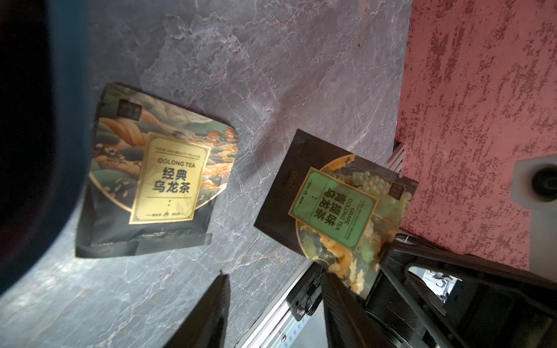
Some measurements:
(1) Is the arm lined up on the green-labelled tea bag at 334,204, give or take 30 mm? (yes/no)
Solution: No.
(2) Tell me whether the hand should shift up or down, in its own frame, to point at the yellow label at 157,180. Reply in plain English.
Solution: For pointing at the yellow label at 157,180, the required vertical shift in the gripper's frame is up.
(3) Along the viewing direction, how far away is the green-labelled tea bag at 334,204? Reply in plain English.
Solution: The green-labelled tea bag at 334,204 sits 132 mm from the camera.
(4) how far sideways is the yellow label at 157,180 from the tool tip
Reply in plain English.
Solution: The side offset from the fingertips to the yellow label at 157,180 works out to 71 mm to the left.
